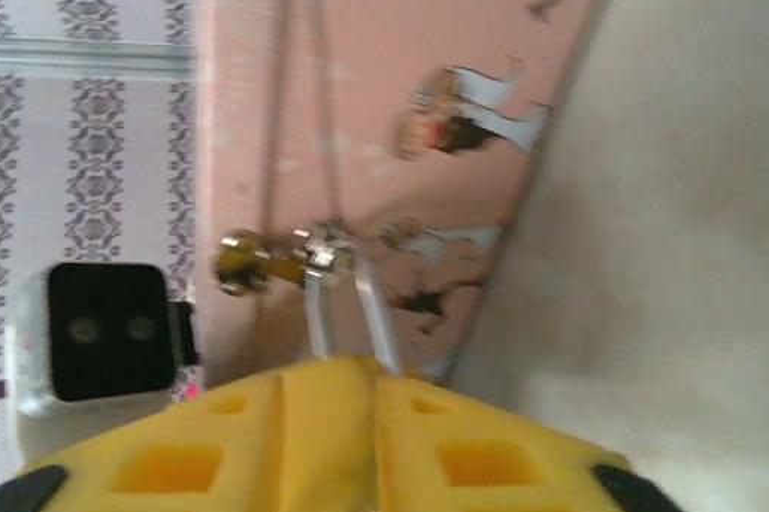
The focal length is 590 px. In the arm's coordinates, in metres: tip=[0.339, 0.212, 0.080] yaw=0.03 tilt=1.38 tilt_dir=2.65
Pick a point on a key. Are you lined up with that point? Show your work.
Key: pixel (378, 318)
Spot straight below the gripper: (692, 374)
Offset right in the picture ≈ -0.028 m
Offset up in the picture ≈ 0.008 m
Picture right, in the arm's axes = (cos(yaw), sin(yaw)) = (cos(0.03), sin(0.03)) = (1.000, 0.030)
Picture up, in the arm's axes = (-sin(yaw), cos(yaw)) = (-0.030, 1.000)
Move = offset right × picture right + offset up × picture up = -0.028 × (1.000, 0.030) + 0.008 × (-0.030, 1.000) = (-0.028, 0.007) m
New position = tip + move = (0.339, 0.212) + (-0.028, 0.007) = (0.311, 0.219) m
Length of the move = √((-0.028)² + 0.007²) = 0.029 m
Lined up (within 0.02 m)? 0.029 ≥ 0.02, so no
